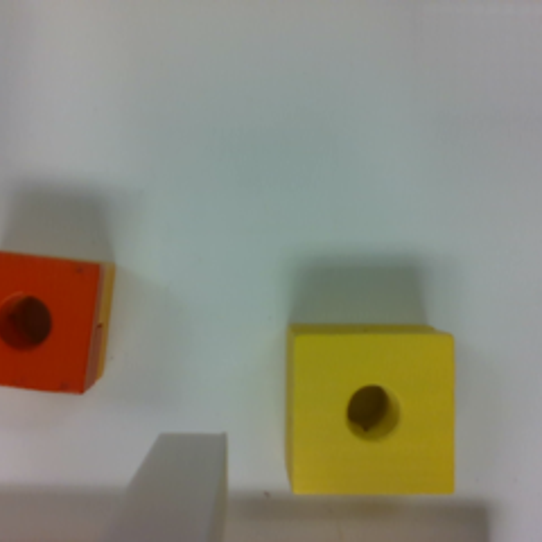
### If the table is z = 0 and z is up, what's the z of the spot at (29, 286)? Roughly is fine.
3 centimeters

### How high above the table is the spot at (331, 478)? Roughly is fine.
3 centimeters

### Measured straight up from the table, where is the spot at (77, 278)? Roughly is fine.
3 centimeters

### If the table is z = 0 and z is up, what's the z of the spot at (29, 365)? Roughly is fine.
3 centimeters

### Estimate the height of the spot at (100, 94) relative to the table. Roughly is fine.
0 centimeters

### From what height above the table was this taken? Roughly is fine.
24 centimeters

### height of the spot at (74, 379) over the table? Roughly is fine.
3 centimeters

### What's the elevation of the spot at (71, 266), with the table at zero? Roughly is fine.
3 centimeters

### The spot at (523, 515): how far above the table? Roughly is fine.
0 centimeters

